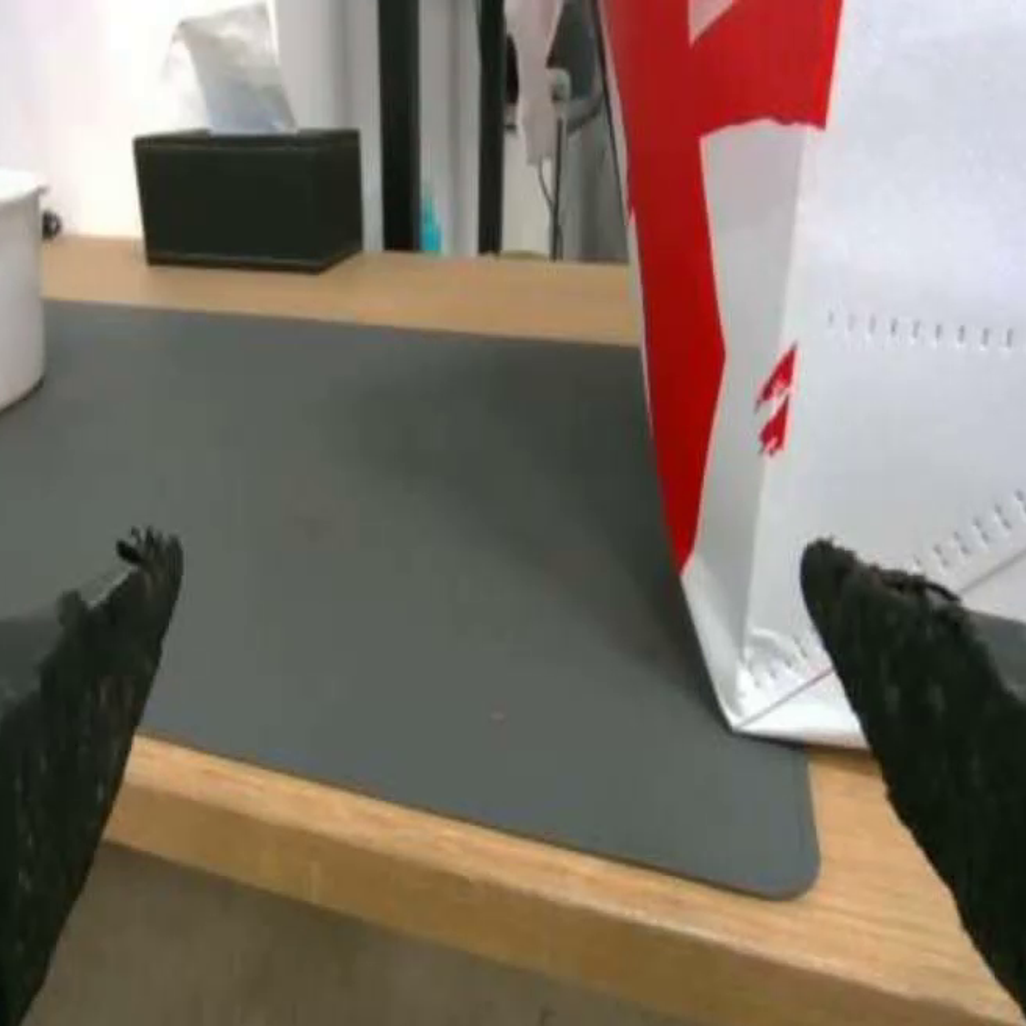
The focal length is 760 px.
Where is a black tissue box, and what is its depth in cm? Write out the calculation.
Position in the image: (272, 200)
Opposite edges: (142, 203), (361, 200)
Apparent size = √((361 − 142)² + (203 − 200)²) = 219 px
Physical size ≈ 22.7 cm
Distance = focal length × physical size ÷ apparent size = 760 × 22.7 ÷ 219 = 78.8 cm
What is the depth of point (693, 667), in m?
0.264
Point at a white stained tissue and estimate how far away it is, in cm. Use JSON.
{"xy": [226, 44], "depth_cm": 73.8}
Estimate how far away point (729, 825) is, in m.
0.212
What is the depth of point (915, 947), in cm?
18.3
